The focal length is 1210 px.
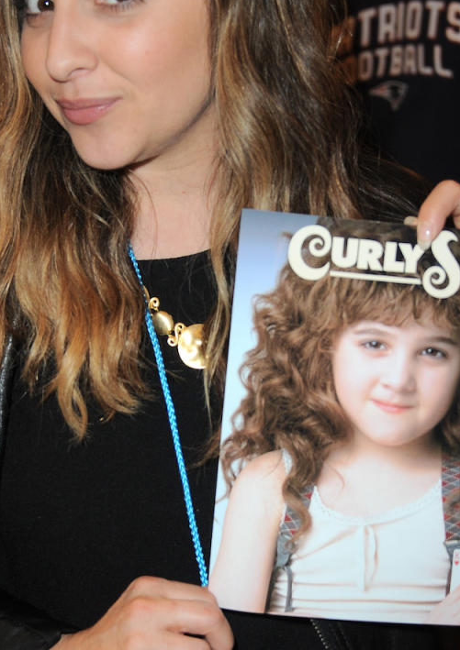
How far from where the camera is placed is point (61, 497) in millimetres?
1118

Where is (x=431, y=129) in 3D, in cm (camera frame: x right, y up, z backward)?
(38, 36, -230)

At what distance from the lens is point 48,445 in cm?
113

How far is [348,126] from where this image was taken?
123 cm

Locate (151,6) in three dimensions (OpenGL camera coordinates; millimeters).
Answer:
(-68, 275, -1060)

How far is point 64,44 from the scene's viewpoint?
3.42 ft

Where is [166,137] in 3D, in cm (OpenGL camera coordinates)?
(-6, 17, -111)

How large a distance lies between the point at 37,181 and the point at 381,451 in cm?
45

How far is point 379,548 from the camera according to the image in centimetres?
99

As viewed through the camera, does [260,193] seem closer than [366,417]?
No

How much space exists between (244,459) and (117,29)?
0.38 meters

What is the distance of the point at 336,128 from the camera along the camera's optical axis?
48.1 inches

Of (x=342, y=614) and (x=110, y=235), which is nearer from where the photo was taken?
(x=342, y=614)

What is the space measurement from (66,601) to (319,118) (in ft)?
1.73

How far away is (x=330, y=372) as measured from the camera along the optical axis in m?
1.00

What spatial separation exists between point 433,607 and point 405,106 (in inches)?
59.1

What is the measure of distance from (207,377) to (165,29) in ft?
1.02

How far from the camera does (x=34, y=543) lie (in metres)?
1.12

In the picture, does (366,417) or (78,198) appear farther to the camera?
(78,198)

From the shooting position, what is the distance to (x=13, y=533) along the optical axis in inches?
44.5

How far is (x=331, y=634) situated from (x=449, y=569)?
0.49 ft
